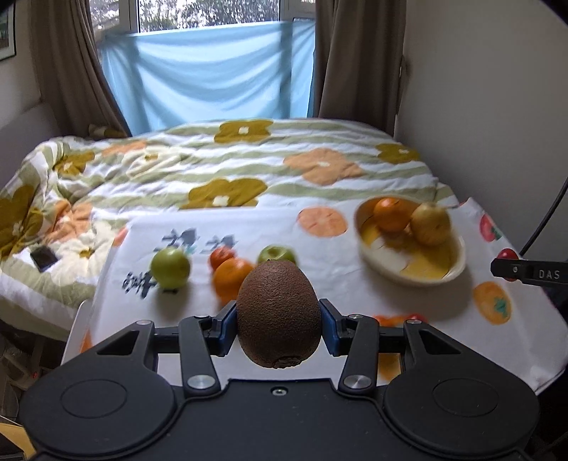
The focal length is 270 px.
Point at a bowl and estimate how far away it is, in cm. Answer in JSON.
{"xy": [409, 263], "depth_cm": 36.5}
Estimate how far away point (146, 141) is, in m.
1.082
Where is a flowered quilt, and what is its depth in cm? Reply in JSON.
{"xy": [74, 192], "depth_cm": 81.3}
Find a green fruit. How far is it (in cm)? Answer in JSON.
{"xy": [170, 266], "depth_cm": 31.0}
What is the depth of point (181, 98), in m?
1.366
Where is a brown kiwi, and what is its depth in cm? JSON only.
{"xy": [279, 316], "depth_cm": 12.0}
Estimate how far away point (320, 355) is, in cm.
27.4
